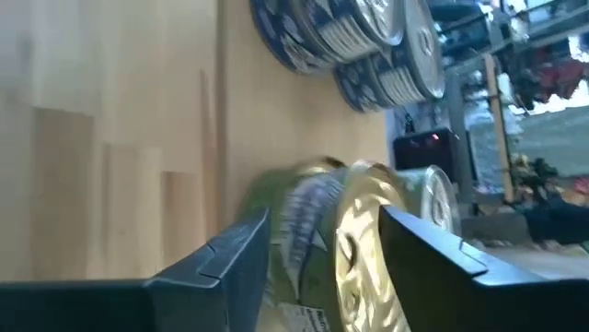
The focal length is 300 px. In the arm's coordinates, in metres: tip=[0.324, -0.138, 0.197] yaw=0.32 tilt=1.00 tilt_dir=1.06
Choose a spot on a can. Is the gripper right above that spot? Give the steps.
Can: pixel (401, 73)
Spot straight below the gripper: (122, 229)
Offset right in the image ≈ 0.114 m
Offset up in the image ≈ 0.116 m
Image right, in the arm's axes = (cos(yaw), sin(yaw)) = (cos(0.32), sin(0.32)) = (0.949, 0.315)
Image up, in the arm's axes = (-sin(yaw), cos(yaw)) = (-0.315, 0.949)
Move = offset right · image right + offset up · image up = 0.114 · (0.949, 0.315) + 0.116 · (-0.315, 0.949) = (0.072, 0.146) m
New position = tip + move = (0.324, -0.138) + (0.072, 0.146) = (0.396, 0.008) m
Distance to move = √(0.072² + 0.146²) = 0.163 m
Lined up (within 0.02 m)? 0.163 ≥ 0.02, so no
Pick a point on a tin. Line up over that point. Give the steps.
Tin: pixel (356, 26)
Spot straight below the gripper: (122, 229)
Offset right in the image ≈ 0.035 m
Offset up in the image ≈ 0.106 m
Image right, in the arm's axes = (cos(yaw), sin(yaw)) = (cos(0.32), sin(0.32)) = (0.949, 0.315)
Image up, in the arm's axes = (-sin(yaw), cos(yaw)) = (-0.315, 0.949)
Move = offset right · image right + offset up · image up = 0.035 · (0.949, 0.315) + 0.106 · (-0.315, 0.949) = (0.000, 0.112) m
New position = tip + move = (0.324, -0.138) + (0.000, 0.112) = (0.324, -0.026) m
Distance to move = √(0.000² + 0.112²) = 0.112 m
Already lined up (within 0.02 m)? 0.112 ≥ 0.02, so no
